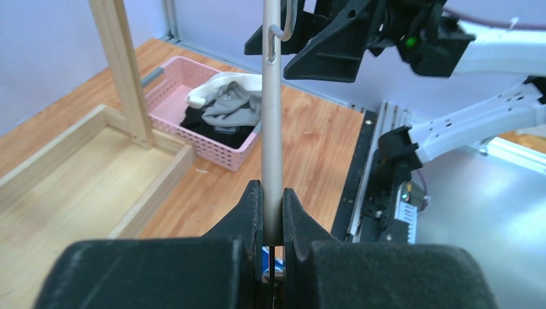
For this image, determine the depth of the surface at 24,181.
48.8 centimetres.

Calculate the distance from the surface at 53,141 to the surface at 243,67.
54.1 centimetres.

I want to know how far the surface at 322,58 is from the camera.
27.0 centimetres.

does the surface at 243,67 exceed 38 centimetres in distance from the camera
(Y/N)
Y.

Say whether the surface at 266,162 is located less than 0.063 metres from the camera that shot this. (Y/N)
N.

